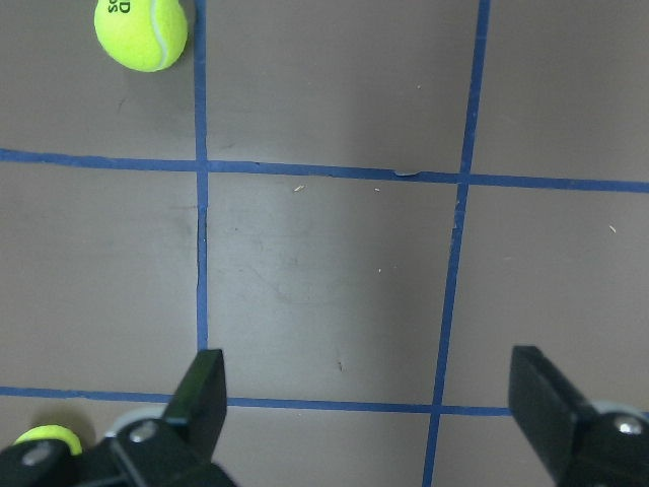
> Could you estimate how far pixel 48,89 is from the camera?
16.1 in.
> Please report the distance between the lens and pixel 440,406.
19.3 in.
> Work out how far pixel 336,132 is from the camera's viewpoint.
16.6 in.
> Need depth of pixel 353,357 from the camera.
18.7 in.
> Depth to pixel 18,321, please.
18.1 in.
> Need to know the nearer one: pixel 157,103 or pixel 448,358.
Pixel 157,103.
